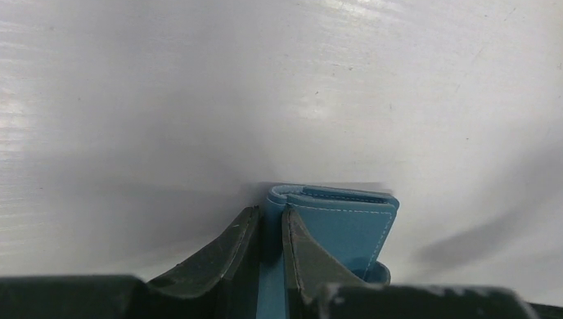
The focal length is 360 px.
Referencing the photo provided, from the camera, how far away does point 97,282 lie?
0.034 meters

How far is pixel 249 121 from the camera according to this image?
0.134 metres

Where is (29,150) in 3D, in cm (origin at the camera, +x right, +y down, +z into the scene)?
(-7.6, -0.3, 10.7)

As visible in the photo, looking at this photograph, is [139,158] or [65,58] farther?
[139,158]

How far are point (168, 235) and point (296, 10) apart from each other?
9.7 centimetres

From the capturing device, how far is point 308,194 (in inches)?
6.20

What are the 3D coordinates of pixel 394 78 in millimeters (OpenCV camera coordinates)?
(49, -35, 154)

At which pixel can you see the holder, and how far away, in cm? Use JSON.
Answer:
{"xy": [349, 229], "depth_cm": 16.1}

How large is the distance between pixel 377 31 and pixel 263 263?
4.06 inches

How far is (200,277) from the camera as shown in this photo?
0.247ft

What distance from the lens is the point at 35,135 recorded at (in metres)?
0.106

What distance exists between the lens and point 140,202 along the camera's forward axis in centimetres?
12.9

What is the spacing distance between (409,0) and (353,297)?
0.138m

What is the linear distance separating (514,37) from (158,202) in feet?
0.596

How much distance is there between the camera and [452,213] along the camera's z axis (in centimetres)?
21.9

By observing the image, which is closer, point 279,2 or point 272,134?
point 279,2

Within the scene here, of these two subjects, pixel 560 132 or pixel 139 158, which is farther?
pixel 560 132

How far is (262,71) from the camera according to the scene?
0.127 metres
